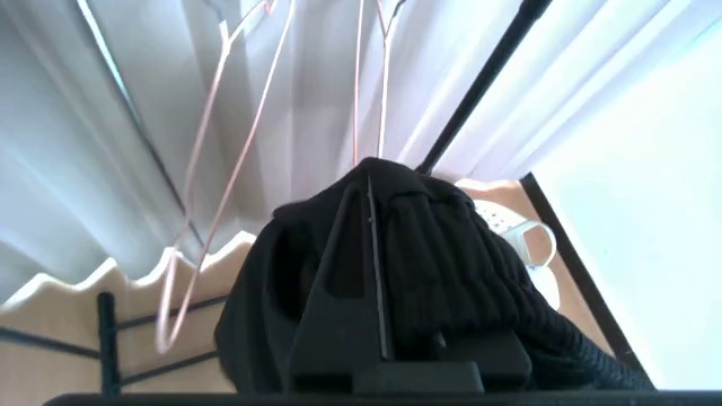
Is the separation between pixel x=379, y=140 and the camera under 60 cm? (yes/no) No
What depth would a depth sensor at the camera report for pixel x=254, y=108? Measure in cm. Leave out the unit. 75.0
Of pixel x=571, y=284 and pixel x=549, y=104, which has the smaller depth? pixel x=549, y=104
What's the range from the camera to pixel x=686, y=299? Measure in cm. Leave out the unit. 118.6
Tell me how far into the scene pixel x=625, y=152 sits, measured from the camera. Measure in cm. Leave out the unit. 128.2
